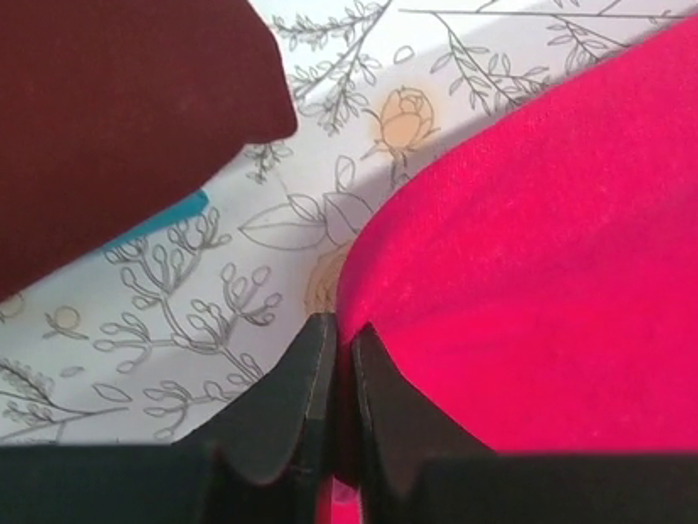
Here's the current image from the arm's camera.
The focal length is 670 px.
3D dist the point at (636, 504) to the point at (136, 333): 7.2 inches.
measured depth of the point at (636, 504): 1.3 inches.
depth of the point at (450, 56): 8.0 inches.
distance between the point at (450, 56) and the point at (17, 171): 5.0 inches.
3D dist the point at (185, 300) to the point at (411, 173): 3.1 inches.
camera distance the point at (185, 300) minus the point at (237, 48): 1.7 inches.
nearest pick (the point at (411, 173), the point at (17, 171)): The point at (17, 171).
